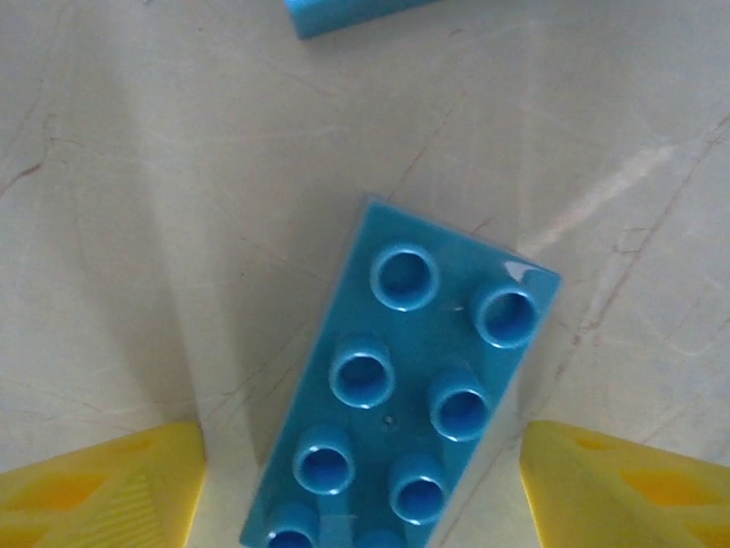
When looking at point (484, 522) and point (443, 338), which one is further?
point (484, 522)

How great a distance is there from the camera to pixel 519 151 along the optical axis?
0.263 feet

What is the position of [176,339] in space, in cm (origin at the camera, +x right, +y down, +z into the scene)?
(-3.6, 1.3, 8.7)

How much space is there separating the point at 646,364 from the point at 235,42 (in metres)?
0.10

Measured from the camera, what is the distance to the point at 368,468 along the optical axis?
7.6 centimetres

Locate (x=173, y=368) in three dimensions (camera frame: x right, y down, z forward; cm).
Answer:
(-3.7, 1.8, 8.9)

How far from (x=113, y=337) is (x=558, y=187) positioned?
0.292ft

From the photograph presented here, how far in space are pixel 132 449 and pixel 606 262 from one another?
0.09 m

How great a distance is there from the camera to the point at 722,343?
9.0cm

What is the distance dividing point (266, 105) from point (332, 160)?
0.01 meters

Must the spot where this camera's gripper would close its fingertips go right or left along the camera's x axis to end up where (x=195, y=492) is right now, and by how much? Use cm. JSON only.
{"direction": "left", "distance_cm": 3.4}

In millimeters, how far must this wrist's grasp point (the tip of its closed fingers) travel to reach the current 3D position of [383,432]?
21

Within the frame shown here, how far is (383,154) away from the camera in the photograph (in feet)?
0.26

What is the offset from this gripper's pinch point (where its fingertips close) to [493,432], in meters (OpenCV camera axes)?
(0.028, -0.002, 0.001)

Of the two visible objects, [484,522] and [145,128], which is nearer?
[145,128]

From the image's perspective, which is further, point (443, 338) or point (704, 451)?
point (704, 451)

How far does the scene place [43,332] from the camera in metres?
0.09

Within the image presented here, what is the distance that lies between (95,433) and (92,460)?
0.073 feet

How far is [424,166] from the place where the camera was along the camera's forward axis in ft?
0.26

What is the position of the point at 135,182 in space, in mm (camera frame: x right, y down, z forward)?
(-40, -17, 80)

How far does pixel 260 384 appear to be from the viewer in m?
0.09

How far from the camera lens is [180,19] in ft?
0.24

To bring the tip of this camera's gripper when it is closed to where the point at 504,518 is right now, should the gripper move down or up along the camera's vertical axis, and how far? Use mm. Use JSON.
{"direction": "down", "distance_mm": 19}

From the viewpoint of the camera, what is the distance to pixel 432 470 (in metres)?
0.07

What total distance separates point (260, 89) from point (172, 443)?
0.06 m
